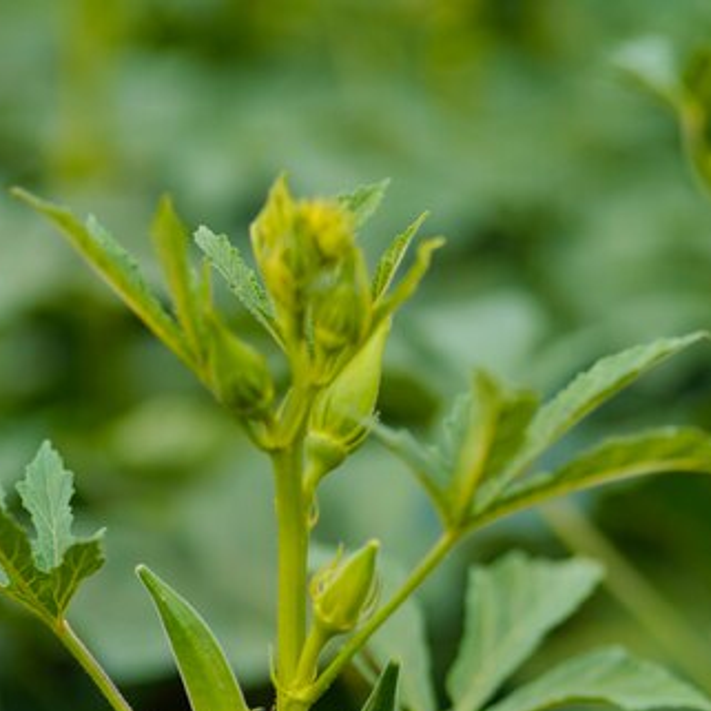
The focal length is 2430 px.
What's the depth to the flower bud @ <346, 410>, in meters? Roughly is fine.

Around 0.71 m.

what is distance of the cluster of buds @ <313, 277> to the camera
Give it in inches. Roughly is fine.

Around 27 in.

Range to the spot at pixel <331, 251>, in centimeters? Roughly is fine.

Around 68 cm.

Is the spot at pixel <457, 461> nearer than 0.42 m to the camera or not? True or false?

False.

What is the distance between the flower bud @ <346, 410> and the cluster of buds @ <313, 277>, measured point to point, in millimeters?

Around 46 mm.

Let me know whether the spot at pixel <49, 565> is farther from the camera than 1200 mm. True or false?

False.

